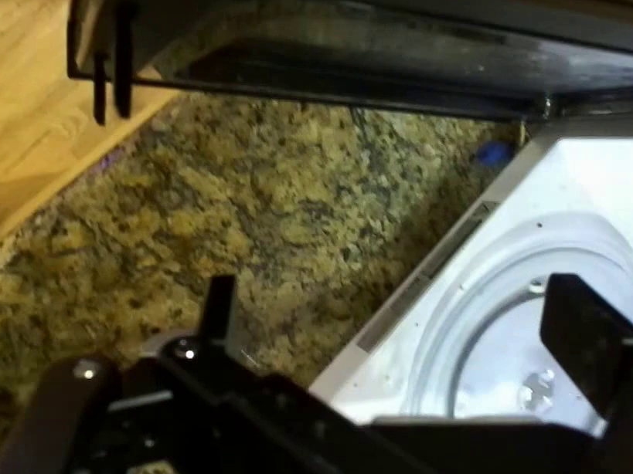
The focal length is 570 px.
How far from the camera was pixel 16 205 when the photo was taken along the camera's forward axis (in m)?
1.117

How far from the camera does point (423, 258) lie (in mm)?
500

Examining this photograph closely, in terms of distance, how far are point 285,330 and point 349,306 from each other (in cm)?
5.9

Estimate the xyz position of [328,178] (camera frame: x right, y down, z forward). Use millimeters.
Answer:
(9, -46, 448)

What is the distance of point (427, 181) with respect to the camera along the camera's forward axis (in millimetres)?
489

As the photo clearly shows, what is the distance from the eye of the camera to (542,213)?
0.471m

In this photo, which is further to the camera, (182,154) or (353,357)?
(353,357)

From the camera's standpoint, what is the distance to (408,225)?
487 millimetres

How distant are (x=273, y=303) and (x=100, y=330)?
0.130 metres

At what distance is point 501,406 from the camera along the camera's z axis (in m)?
0.483

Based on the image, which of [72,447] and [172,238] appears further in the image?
[172,238]

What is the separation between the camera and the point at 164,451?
0.114m

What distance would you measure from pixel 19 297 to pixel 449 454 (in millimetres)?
349

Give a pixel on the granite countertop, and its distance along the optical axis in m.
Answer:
(268,217), 0.431 m

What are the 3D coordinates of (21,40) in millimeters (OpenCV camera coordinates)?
(-575, -383, 1079)

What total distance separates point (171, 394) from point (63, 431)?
2.3 cm

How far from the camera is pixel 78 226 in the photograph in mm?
373

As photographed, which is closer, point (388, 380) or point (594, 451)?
point (594, 451)
